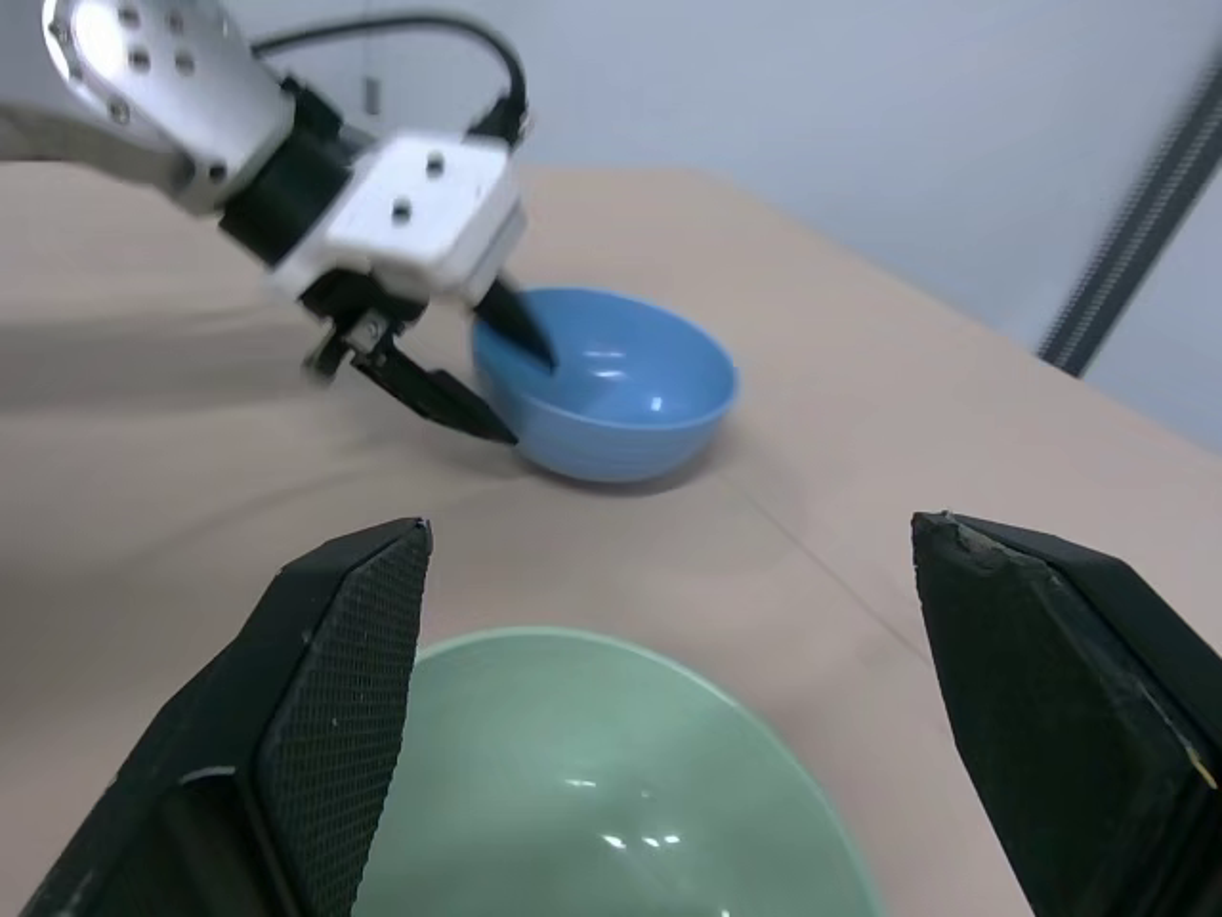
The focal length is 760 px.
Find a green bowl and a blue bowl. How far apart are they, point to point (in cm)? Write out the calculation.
Green bowl: at (590, 782), depth ~ 22.4 cm
Blue bowl: at (623, 392), depth ~ 40.1 cm
Gap across the image ~ 13.2 cm
Depth gap = 40.1 - 22.4 = 17.7 cm
Straight-line distance = sqrt(gap across the image**2 + depth gap**2) = sqrt(13.2**2 + 17.7**2) = 22.1 cm
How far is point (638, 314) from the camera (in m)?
0.394
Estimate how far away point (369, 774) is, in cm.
7.8
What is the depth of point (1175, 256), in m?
0.766
